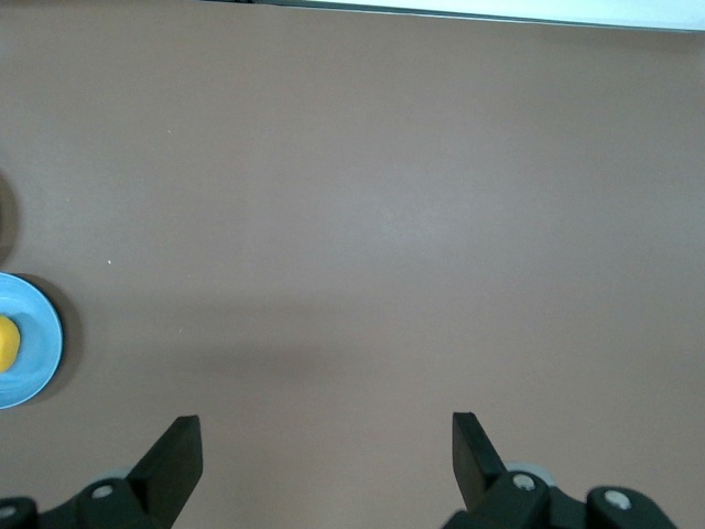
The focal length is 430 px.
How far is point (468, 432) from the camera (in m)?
0.132
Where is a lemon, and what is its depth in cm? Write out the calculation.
Position in the image: (8, 330)
Edge pixels: (9, 320), (9, 367)
Span in pixels = 367 - 320 = 47 px
Actual span ≈ 6.7 cm
Depth = focal length · actual span / span in pixels = 430 · 6.7 / 47 = 61.3 cm
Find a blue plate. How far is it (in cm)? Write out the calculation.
Position in the image: (25, 305)
Edge pixels: (31, 284), (31, 397)
Span in pixels = 397 - 284 = 113 px
Actual span ≈ 16.2 cm
Depth = focal length · actual span / span in pixels = 430 · 16.2 / 113 = 61.6 cm
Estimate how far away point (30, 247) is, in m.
0.621
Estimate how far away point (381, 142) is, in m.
0.628
